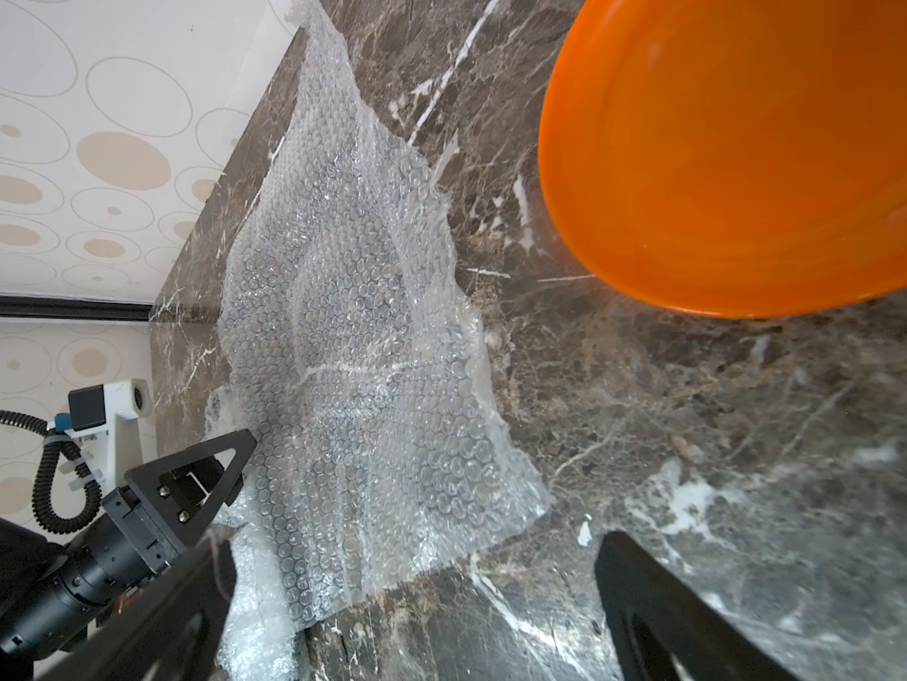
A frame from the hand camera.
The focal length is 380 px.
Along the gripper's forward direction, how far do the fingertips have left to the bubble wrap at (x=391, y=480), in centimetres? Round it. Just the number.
14

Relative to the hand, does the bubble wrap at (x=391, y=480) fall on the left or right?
left

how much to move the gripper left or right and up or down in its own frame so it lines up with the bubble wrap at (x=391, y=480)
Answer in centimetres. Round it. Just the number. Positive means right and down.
(-2, 12)

